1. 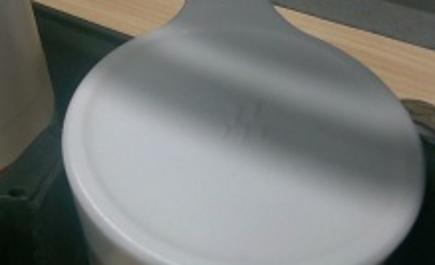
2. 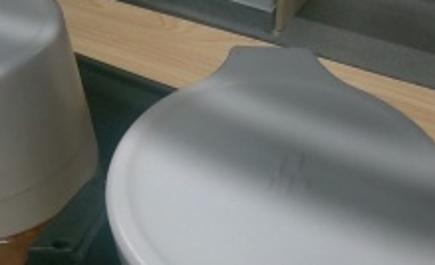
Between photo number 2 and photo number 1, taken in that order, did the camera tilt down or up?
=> Down
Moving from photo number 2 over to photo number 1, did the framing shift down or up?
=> Down
